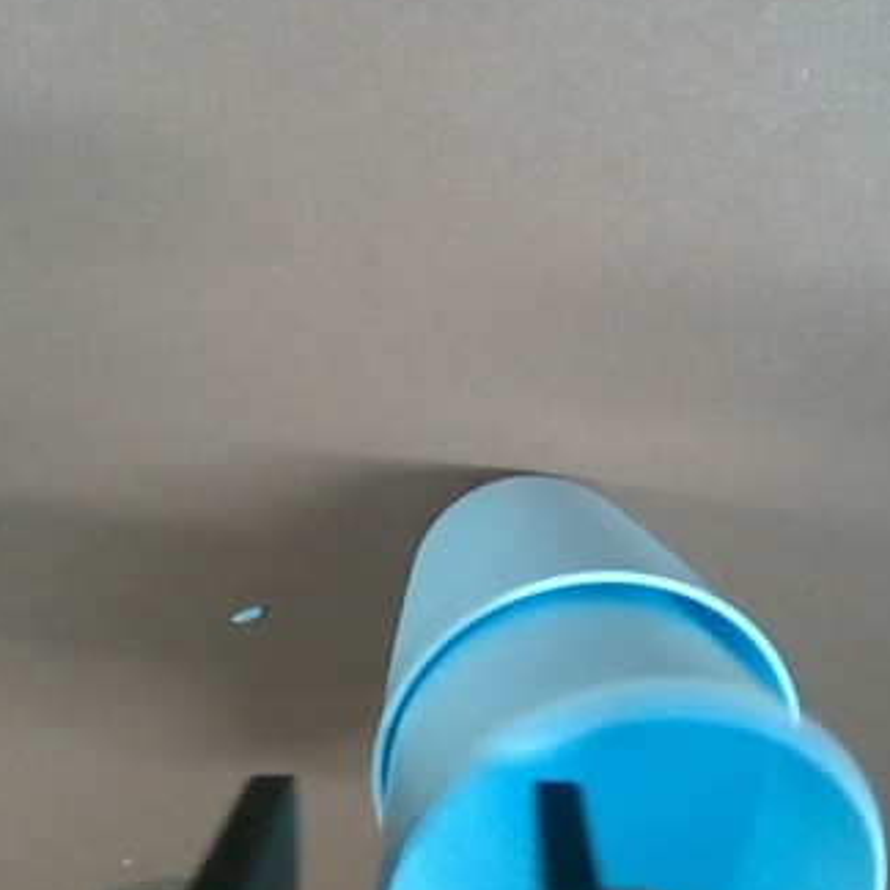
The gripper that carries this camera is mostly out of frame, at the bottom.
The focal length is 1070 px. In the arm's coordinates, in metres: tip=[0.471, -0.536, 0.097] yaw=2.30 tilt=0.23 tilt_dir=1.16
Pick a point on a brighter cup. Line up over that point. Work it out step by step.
Brighter cup: at (564, 649)
Going straight down, the gripper lands at: (411, 878)
Gap right in the image ≈ 0.024 m
Gap up in the image ≈ 0.036 m
Image right, in the arm's axes = (cos(yaw), sin(yaw)) = (cos(2.30), sin(2.30)) = (-0.666, 0.746)
Image up, in the arm's axes = (-sin(yaw), cos(yaw)) = (-0.746, -0.666)
Move = gap right × image right + gap up × image up = 0.024 × (-0.666, 0.746) + 0.036 × (-0.746, -0.666) = (-0.043, -0.006) m
Target = tip + move = (0.471, -0.536) + (-0.043, -0.006) = (0.428, -0.542) m
Length of the move = √((-0.043)² + (-0.006)²) = 0.043 m
Lined up before moving (within 0.02 m)? 0.043 ≥ 0.02, so no
